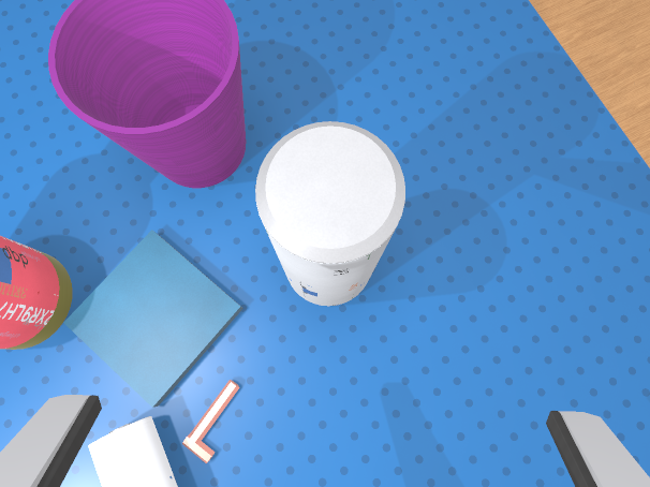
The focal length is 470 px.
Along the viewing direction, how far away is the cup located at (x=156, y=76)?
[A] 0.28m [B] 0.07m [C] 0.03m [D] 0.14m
[A]
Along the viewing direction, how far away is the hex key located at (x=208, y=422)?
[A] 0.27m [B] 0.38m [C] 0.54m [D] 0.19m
[A]
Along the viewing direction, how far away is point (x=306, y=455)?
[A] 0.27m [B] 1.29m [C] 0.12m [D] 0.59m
[A]
